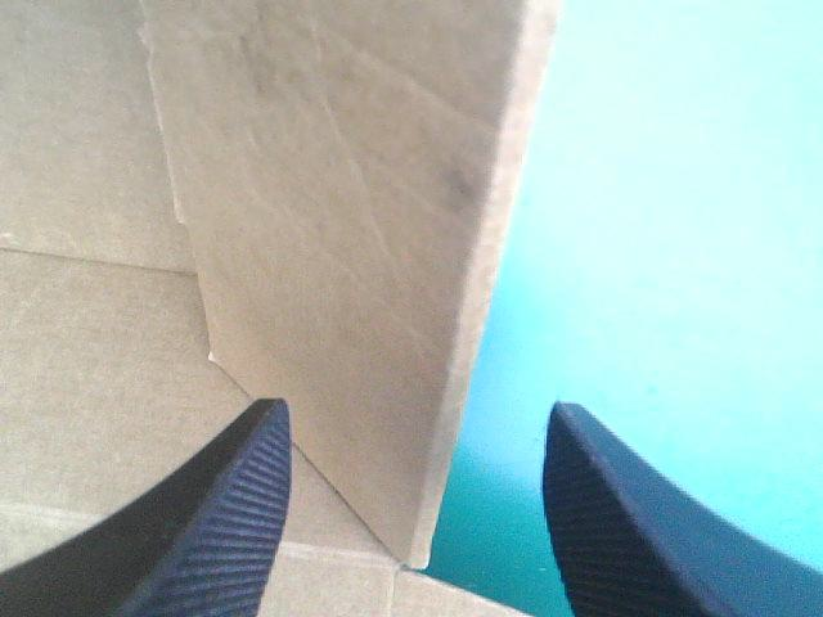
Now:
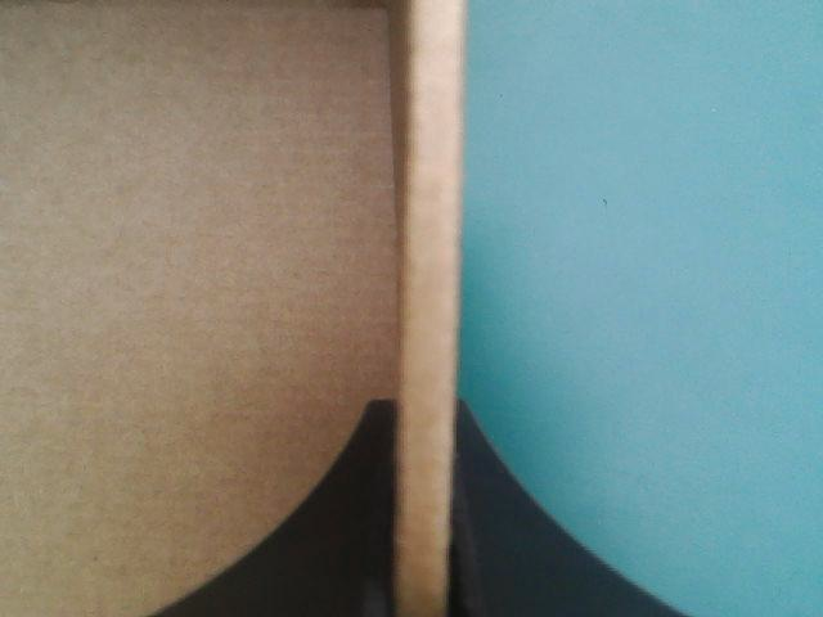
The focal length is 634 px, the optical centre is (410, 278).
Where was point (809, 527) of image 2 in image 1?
out of view
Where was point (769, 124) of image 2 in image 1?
out of view
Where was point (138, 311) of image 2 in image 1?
out of view
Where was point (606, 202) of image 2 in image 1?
out of view
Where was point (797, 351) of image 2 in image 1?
out of view
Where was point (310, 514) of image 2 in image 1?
on the gripper
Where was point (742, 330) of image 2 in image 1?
out of view
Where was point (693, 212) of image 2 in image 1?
out of view
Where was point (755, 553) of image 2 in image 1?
out of view
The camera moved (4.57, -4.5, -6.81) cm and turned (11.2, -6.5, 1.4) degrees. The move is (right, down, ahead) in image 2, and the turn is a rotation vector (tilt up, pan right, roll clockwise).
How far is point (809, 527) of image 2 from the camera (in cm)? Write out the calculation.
Same point in image 1: out of view, so can't triangulate
Depth ~ 27.7 cm
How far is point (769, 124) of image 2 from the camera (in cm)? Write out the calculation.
Same point in image 1: out of view, so can't triangulate
Depth ~ 29.7 cm
